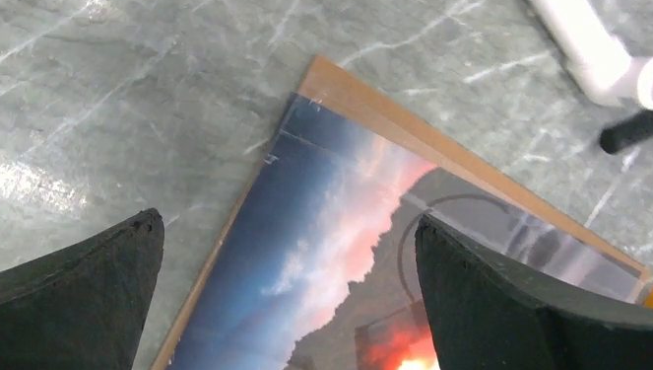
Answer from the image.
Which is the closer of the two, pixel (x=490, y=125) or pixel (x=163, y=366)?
pixel (x=163, y=366)

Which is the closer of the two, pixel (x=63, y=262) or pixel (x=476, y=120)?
pixel (x=63, y=262)

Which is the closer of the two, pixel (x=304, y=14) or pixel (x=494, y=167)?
pixel (x=304, y=14)

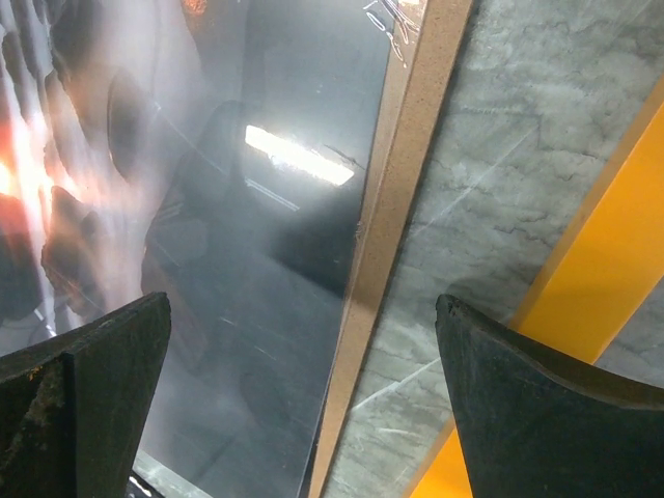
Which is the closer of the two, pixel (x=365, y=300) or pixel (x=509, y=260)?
pixel (x=509, y=260)

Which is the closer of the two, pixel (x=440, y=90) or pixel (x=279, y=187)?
pixel (x=440, y=90)

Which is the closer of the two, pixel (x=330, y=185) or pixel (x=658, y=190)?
pixel (x=658, y=190)

